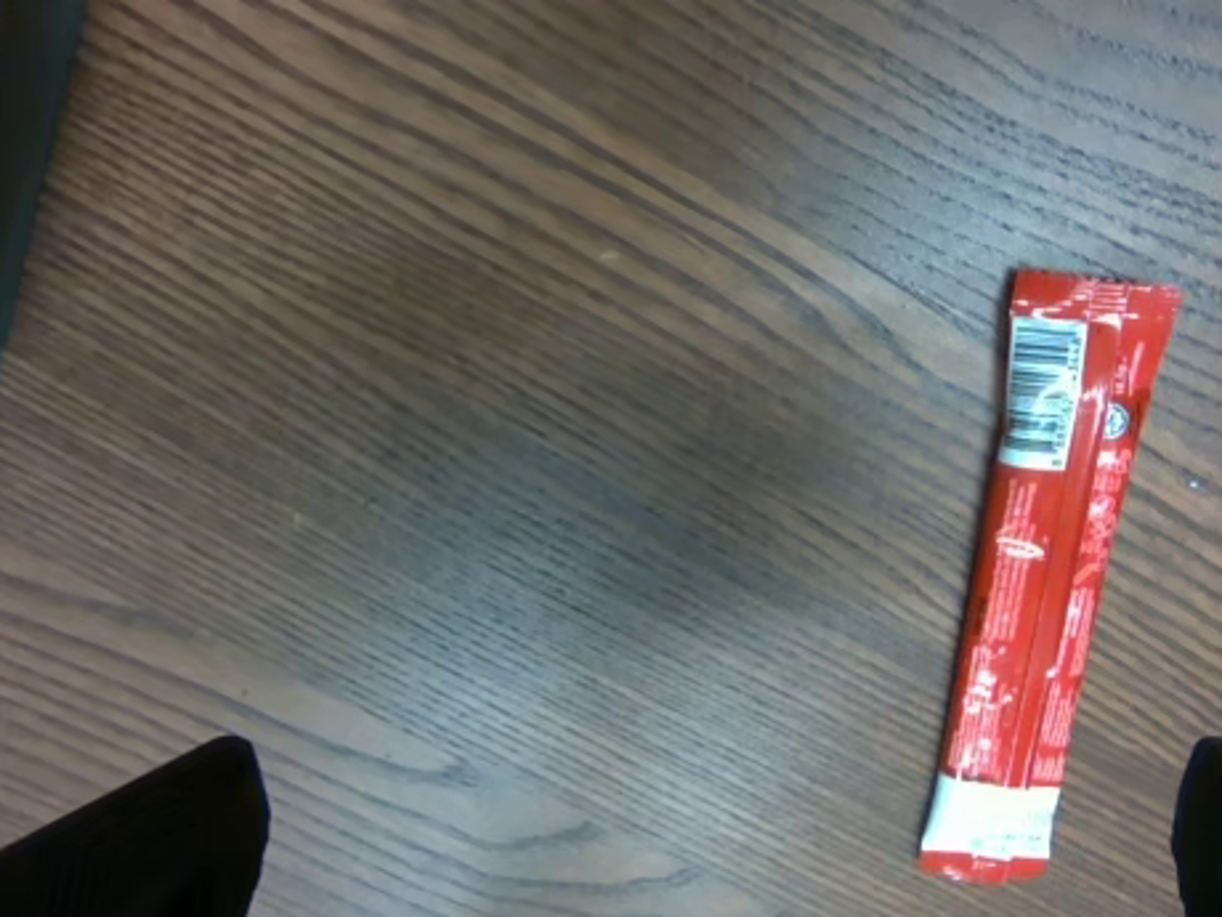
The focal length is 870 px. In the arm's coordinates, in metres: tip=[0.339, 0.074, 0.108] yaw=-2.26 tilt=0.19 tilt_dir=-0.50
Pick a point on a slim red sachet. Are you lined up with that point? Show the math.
Slim red sachet: pixel (1090, 322)
Spot straight below the gripper: (723, 490)
Gap right in the picture ≈ 0.080 m
Gap up in the picture ≈ 0.041 m
Picture right, in the arm's axes = (cos(yaw), sin(yaw)) = (cos(-2.26), sin(-2.26)) = (-0.636, -0.772)
Picture up, in the arm's axes = (-sin(yaw), cos(yaw)) = (0.772, -0.636)
Move = gap right × picture right + gap up × picture up = 0.080 × (-0.636, -0.772) + 0.041 × (0.772, -0.636) = (-0.019, -0.088) m
Goal = tip + move = (0.339, 0.074) + (-0.019, -0.088) = (0.320, -0.014) m
Length of the move = √((-0.019)² + (-0.088)²) = 0.090 m
Lined up (within 0.02 m)? 0.090 ≥ 0.02, so no
